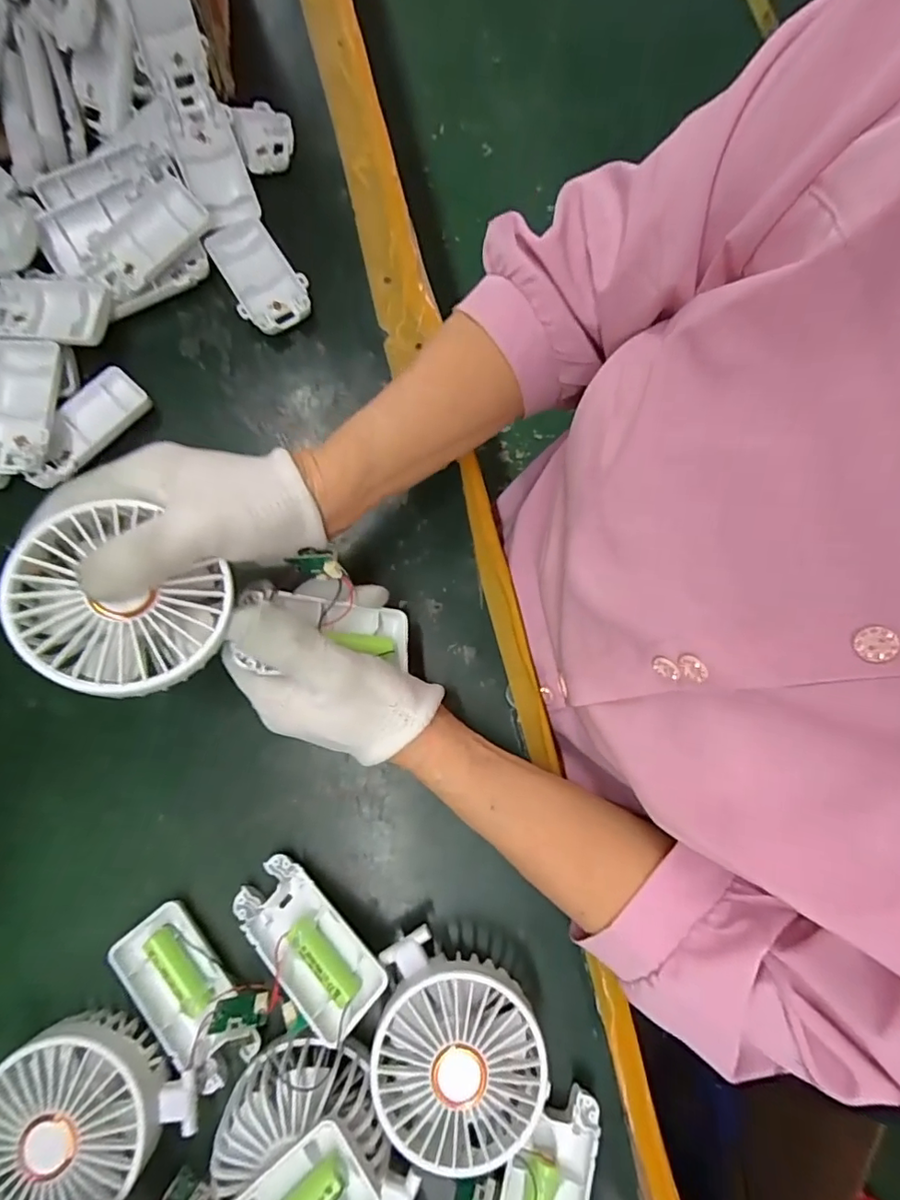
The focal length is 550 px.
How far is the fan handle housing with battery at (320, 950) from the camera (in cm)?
30.8
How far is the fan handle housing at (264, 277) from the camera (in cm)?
40.9
